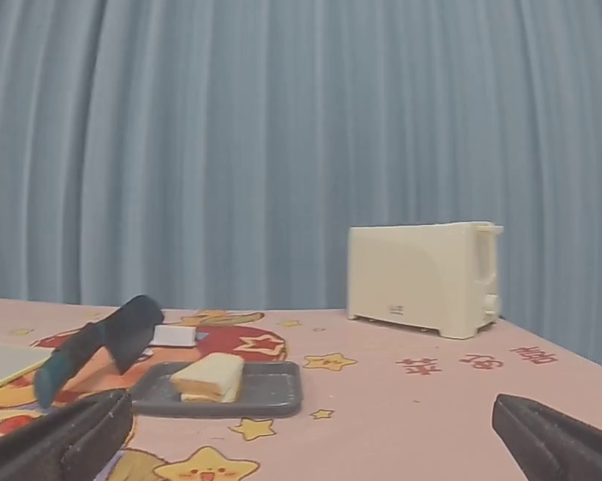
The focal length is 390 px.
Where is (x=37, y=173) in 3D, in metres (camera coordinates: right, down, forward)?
(-0.977, -0.233, 1.253)

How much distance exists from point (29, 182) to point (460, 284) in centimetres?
144.8

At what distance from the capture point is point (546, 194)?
1175mm

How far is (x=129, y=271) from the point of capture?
1.252 meters

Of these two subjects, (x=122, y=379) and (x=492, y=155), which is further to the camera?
(x=492, y=155)

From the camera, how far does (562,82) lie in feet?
3.796

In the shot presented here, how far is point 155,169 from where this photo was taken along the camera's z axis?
1242 millimetres

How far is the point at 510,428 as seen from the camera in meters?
0.091

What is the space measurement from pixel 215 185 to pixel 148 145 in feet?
0.907

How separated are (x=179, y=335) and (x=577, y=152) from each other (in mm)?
1402

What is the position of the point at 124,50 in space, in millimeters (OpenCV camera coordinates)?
(-644, -676, 1227)

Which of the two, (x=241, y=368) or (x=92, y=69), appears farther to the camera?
(x=92, y=69)

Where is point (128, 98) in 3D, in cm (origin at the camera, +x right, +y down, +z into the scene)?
(-62.2, -50.1, 125.9)

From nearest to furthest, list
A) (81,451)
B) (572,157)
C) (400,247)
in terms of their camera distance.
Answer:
(81,451) → (400,247) → (572,157)

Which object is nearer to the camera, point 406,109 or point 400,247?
point 400,247

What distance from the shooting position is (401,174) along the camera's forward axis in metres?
1.205

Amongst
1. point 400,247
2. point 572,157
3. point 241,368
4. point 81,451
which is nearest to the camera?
point 81,451

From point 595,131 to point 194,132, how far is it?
1.444 meters

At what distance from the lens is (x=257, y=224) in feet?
4.007

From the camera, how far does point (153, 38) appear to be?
1.205m

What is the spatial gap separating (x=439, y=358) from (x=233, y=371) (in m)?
0.241

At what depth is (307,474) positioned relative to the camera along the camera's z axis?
231mm

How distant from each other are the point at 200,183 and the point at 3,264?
2.913 ft
